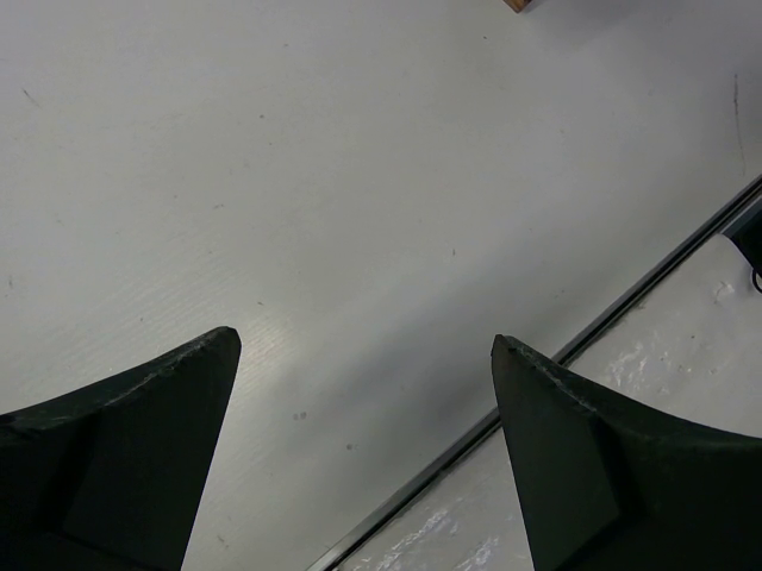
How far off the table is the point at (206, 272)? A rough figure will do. Its height is 0 cm.
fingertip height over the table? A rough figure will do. I'd estimate 19 cm.
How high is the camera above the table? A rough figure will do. The camera is at 33 cm.
